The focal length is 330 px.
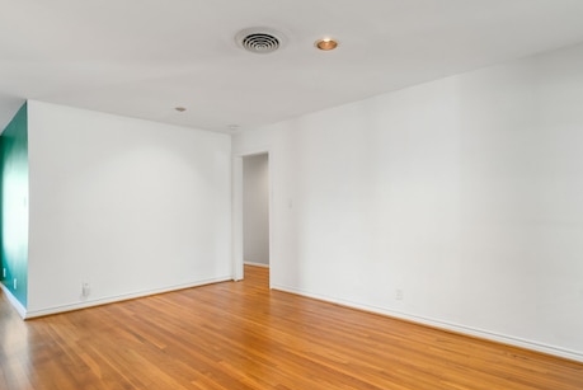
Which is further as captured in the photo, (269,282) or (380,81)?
(269,282)

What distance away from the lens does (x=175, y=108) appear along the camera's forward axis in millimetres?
4462

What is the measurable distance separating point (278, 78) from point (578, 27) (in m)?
2.43

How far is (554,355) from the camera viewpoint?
8.67 ft

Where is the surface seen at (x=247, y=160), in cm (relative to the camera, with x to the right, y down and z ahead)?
(-104, -78, 801)

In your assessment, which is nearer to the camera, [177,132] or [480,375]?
[480,375]

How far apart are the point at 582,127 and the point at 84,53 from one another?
407cm

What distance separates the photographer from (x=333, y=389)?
7.35 ft

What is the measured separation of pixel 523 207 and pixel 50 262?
16.9ft

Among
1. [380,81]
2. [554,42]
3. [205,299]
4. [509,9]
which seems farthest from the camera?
[205,299]

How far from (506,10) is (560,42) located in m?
0.84

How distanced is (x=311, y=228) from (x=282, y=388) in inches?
105

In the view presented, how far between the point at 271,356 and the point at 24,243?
3.40 metres

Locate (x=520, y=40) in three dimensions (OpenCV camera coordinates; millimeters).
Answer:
(1809, -1212, 2669)

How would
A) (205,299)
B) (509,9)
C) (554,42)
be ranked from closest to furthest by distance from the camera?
(509,9), (554,42), (205,299)

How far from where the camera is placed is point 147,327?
3.57 meters

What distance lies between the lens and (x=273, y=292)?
16.4 ft

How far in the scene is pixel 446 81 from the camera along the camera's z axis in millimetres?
3447

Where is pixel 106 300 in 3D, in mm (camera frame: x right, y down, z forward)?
(-2485, 1433, 4468)

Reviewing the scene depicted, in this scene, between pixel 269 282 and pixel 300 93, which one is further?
pixel 269 282

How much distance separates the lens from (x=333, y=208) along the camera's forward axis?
177 inches

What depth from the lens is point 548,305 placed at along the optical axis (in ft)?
8.88

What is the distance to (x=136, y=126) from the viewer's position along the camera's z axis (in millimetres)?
4939
